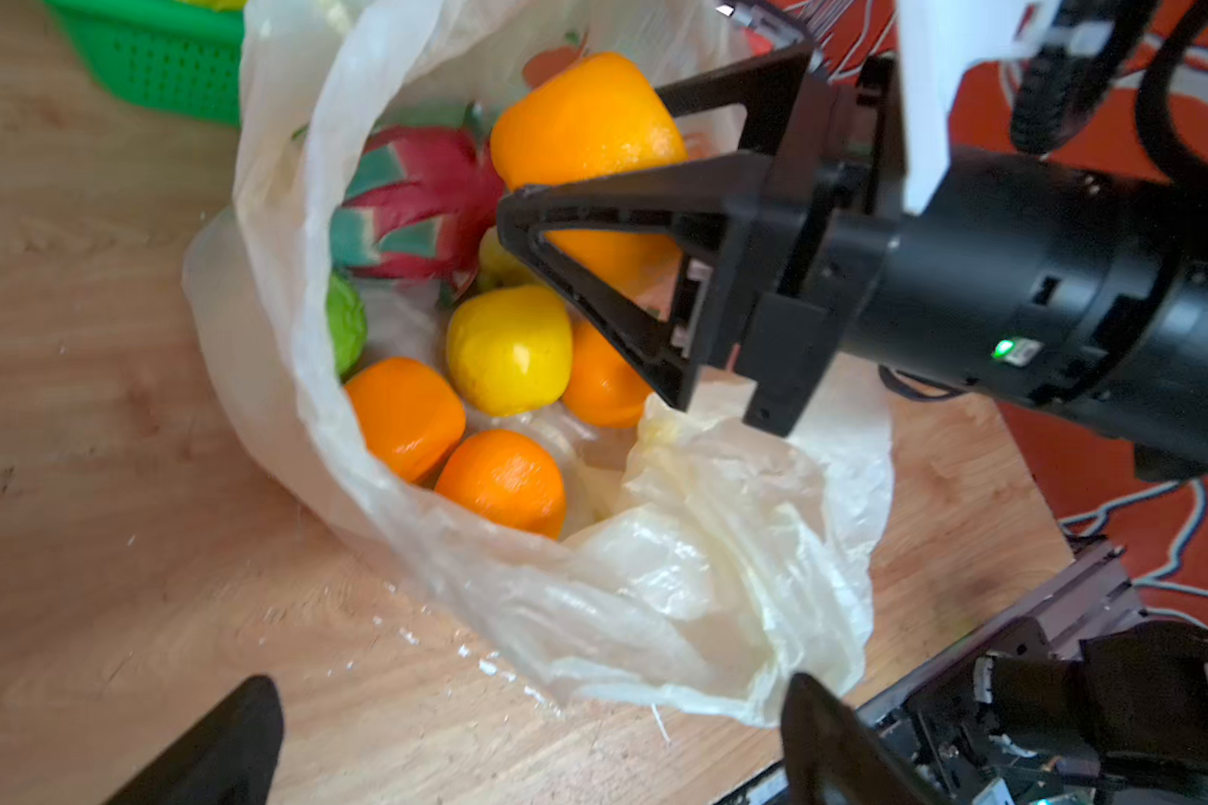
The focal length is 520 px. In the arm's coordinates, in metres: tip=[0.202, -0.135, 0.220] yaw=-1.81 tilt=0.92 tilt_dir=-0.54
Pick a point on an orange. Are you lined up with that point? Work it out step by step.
Orange: at (502, 475)
Going straight down, the gripper lands at: (375, 665)
Offset right in the picture ≈ 0.050 m
Offset up in the picture ≈ 0.086 m
Picture right, in the arm's axes = (cos(yaw), sin(yaw)) = (cos(-1.81), sin(-1.81)) = (-0.237, -0.972)
Picture up, in the arm's axes = (-sin(yaw), cos(yaw)) = (0.972, -0.237)
Move = offset right × picture right + offset up × picture up = 0.050 × (-0.237, -0.972) + 0.086 × (0.972, -0.237) = (0.072, -0.069) m
Target = tip + move = (0.202, -0.135) + (0.072, -0.069) = (0.274, -0.204) m
Length of the move = √(0.072² + (-0.069)²) = 0.100 m
Lined up (within 0.02 m)? 0.100 ≥ 0.02, so no
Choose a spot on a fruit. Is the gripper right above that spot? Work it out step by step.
Fruit: at (512, 327)
Going straight down, the gripper lands at: (375, 665)
Offset right in the picture ≈ 0.048 m
Offset up in the picture ≈ 0.160 m
Picture right, in the arm's axes = (cos(yaw), sin(yaw)) = (cos(-1.81), sin(-1.81)) = (-0.237, -0.972)
Picture up, in the arm's axes = (-sin(yaw), cos(yaw)) = (0.972, -0.237)
Move = offset right × picture right + offset up × picture up = 0.048 × (-0.237, -0.972) + 0.160 × (0.972, -0.237) = (0.144, -0.085) m
Target = tip + move = (0.202, -0.135) + (0.144, -0.085) = (0.346, -0.220) m
Length of the move = √(0.144² + (-0.085)²) = 0.167 m
Lined up (within 0.02 m)? 0.167 ≥ 0.02, so no
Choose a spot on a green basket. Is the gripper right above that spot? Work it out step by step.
Green basket: at (161, 49)
Going straight down, the gripper lands at: (375, 665)
Offset right in the picture ≈ -0.146 m
Offset up in the picture ≈ 0.276 m
Picture right, in the arm's axes = (cos(yaw), sin(yaw)) = (cos(-1.81), sin(-1.81)) = (-0.237, -0.972)
Picture up, in the arm's axes = (-sin(yaw), cos(yaw)) = (0.972, -0.237)
Move = offset right × picture right + offset up × picture up = -0.146 × (-0.237, -0.972) + 0.276 × (0.972, -0.237) = (0.303, 0.076) m
Target = tip + move = (0.202, -0.135) + (0.303, 0.076) = (0.505, -0.059) m
Length of the move = √(0.303² + 0.076²) = 0.312 m
Lined up (within 0.02 m)? 0.312 ≥ 0.02, so no
